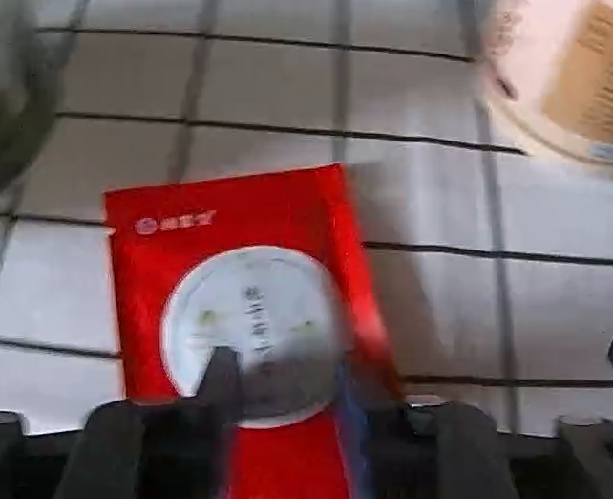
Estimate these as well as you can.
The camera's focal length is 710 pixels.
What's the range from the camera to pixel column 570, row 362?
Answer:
Around 7.1 in.
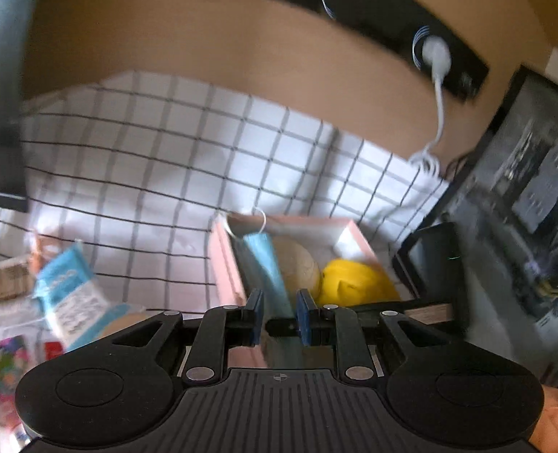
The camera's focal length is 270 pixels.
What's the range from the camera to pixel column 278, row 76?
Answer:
Around 10.5 in.
